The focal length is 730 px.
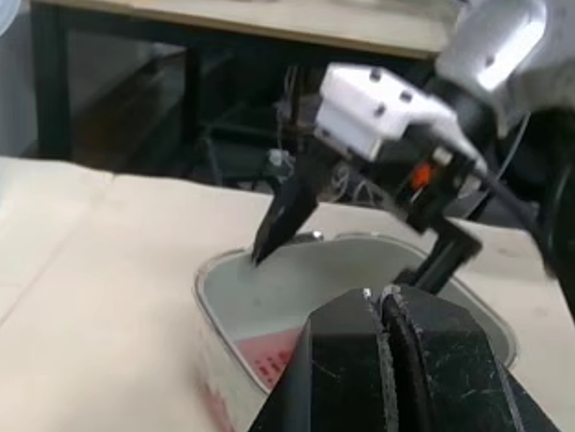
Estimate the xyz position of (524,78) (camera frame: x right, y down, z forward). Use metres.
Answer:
(0.123, -0.071, 0.373)

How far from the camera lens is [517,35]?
0.374 meters

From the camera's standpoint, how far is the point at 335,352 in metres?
0.073

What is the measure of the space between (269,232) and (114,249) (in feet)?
0.671

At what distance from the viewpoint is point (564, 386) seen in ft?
1.484

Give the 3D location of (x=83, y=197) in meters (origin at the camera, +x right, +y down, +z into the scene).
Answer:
(-0.176, -0.015, 0.635)

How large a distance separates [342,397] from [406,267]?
0.371 m

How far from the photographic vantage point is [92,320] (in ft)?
1.573

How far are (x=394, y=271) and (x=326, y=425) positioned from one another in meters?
0.382

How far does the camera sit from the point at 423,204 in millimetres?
355

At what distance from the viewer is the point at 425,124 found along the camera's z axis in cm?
34.6

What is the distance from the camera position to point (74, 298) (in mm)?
501

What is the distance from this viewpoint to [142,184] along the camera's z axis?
66.7 centimetres

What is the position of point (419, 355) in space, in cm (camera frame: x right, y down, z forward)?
(1.3, 1.4, 7.2)

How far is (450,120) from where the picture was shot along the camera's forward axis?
1.163 feet
